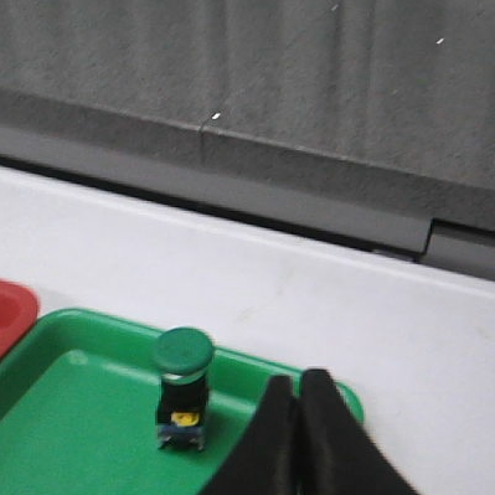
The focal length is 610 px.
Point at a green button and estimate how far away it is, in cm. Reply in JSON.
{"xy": [185, 350], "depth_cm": 36.9}
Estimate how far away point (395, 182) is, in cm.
53.2
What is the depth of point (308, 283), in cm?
54.9
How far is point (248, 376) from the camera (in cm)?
43.4
